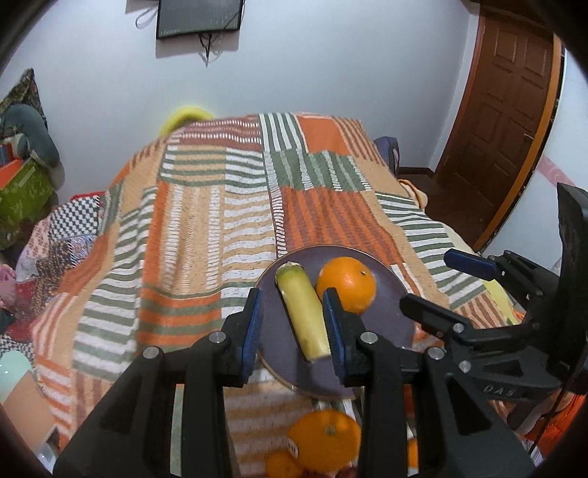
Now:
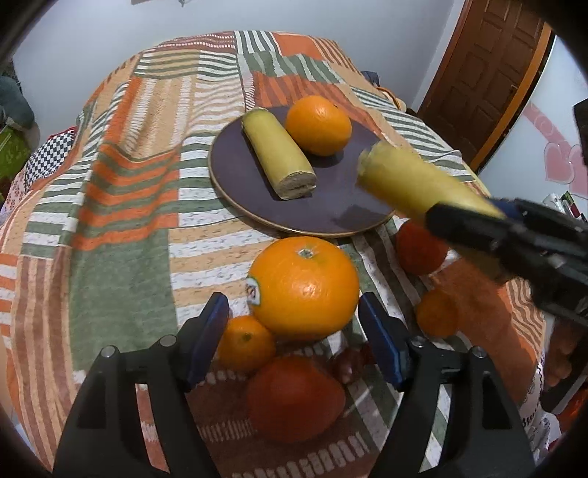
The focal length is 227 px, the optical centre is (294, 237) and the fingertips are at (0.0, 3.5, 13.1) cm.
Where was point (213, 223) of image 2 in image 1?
[256, 382]
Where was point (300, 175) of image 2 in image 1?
[328, 353]
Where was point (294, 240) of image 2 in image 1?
[321, 415]
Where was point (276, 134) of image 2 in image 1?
[309, 307]
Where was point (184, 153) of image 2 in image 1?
[223, 308]
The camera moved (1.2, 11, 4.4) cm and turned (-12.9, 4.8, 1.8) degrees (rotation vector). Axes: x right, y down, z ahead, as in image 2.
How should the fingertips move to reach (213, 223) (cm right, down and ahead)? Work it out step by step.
In image 1: (256, 382)
Lens distortion: too large to triangulate
Depth by eye: about 16.5 cm
Right of the camera: about -6.2 cm
Down from the camera: about -1.1 cm
From the fingertips = (right, down, depth) - fingertips = (-6.2, -1.1, 16.5) - (0.0, 3.5, 13.1) = (-6.2, -4.6, 3.4) cm
Would closing now pinch that exact spot? no
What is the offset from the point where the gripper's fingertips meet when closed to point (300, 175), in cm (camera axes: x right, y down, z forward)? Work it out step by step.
In image 1: (328, 353)
Lens distortion: too large to triangulate
Depth by eye: about 17.0 cm
Right of the camera: about 0.4 cm
Down from the camera: about -4.8 cm
From the fingertips = (right, down, depth) - fingertips = (0.4, -4.8, 17.0) - (0.0, 3.5, 13.1) = (0.4, -8.3, 3.9) cm
Would closing now pinch that exact spot? no
